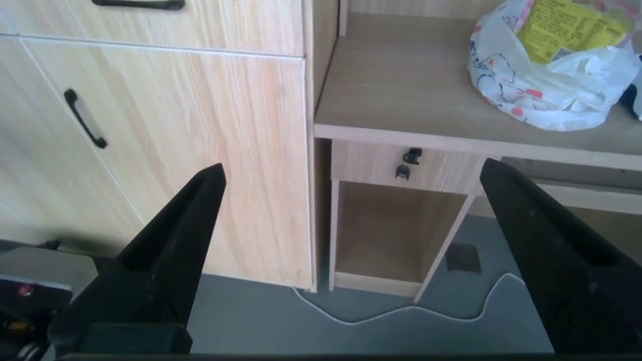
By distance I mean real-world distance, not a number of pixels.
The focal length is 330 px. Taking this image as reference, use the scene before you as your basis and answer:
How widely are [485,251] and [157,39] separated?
3.813 ft

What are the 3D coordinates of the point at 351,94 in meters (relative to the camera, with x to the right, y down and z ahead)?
(0.056, -0.175, 0.591)

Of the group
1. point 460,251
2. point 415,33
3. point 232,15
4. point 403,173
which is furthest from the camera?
point 460,251

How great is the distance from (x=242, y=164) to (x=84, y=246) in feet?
2.351

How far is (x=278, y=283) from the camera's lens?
3.258 ft

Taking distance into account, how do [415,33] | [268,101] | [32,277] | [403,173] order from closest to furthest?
[268,101] → [403,173] → [415,33] → [32,277]

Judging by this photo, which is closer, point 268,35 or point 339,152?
point 268,35

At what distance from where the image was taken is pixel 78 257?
88.2 cm

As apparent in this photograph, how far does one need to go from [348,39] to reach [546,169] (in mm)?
474

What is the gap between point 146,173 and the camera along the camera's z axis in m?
0.695

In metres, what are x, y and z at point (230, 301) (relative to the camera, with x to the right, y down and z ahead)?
(-0.285, 0.346, 1.044)

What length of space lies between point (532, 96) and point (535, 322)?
0.823m

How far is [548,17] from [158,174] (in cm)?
76.6

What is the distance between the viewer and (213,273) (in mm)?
1000

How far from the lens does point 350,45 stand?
699mm

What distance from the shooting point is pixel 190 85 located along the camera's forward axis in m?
0.519

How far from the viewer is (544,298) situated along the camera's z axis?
0.092m

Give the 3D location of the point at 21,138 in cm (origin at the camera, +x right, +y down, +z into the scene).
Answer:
(-61.5, -11.2, 67.3)

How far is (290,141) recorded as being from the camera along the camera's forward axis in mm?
578

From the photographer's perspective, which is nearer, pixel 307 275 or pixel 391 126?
pixel 391 126

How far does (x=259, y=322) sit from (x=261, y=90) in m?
0.751

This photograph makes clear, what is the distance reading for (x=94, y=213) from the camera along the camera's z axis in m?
0.845

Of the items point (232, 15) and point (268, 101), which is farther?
point (268, 101)
